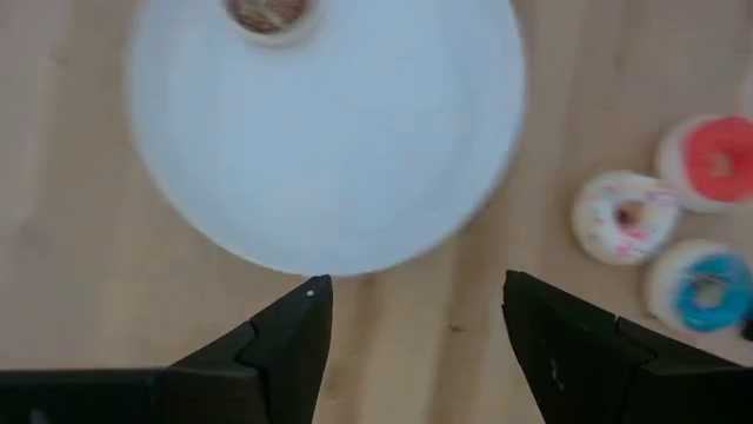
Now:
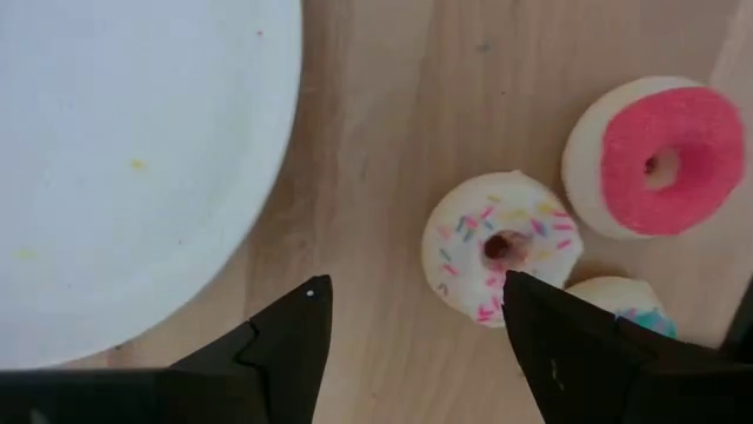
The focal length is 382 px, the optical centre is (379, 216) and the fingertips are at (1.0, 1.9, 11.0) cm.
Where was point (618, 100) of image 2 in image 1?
[683, 126]
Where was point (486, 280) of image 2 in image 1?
[621, 229]
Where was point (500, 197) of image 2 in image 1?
[623, 178]
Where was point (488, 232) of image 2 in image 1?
[620, 197]
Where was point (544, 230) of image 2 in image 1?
[653, 196]
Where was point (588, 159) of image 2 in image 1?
[672, 158]
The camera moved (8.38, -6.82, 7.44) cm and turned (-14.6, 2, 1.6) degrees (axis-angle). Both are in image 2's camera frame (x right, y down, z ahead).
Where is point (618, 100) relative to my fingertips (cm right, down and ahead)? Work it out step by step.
Same point in image 1: (683, 126)
Lens distortion: small
With the camera's turn undone = (683, 126) rotated by (14.6, -2, -1.6) degrees = (687, 9)
Shift in y = 9 − 100 = -91 px
Pixels from centre = 9 − 216 = -207 px
Depth = (focal length × move down − pixels from centre × move ahead) ÷ shift = (382 × (-6.82) − (-207) × 7.44) ÷ (-91) = (-2605.24 − (-1540.08)) ÷ (-91) = -1065.16 ÷ (-91) = 11.7 cm
Right of the camera = (x − centre x) × depth ÷ focal length = (618 − 379) × 11.7 ÷ 382 = 7.3 cm
Down from the camera = (y − centre y) × depth ÷ focal length = (100 − 216) × 11.7 ÷ 382 = -3.6 cm
From the fingertips = (right, down, depth) − fingertips = (7.3, -3.6, 11.7) − (1.0, 1.9, 11.0) = (6.3, -5.5, 0.7) cm
Would the fingertips close on that exact spot? no
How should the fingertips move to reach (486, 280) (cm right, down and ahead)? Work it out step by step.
Same point in image 1: (621, 229)
Lens distortion: small
With the camera's turn undone = (621, 229) rotated by (14.6, -2, -1.6) degrees = (608, 124)
Shift in y = 124 − 280 = -156 px
Pixels from centre = 124 − 216 = -92 px
Depth = (focal length × move down − pixels from centre × move ahead) ÷ shift = (382 × (-6.82) − (-92) × 7.44) ÷ (-156) = (-2605.24 − (-684.48)) ÷ (-156) = -1920.76 ÷ (-156) = 12.3 cm
Right of the camera = (x − centre x) × depth ÷ focal length = (486 − 379) × 12.3 ÷ 382 = 3.4 cm
Down from the camera = (y − centre y) × depth ÷ focal length = (280 − 216) × 12.3 ÷ 382 = 2.1 cm
From the fingertips = (right, down, depth) − fingertips = (3.4, 2.1, 12.3) − (1.0, 1.9, 11.0) = (2.4, 0.2, 1.3) cm
Would the fingertips close on that exact spot? maybe
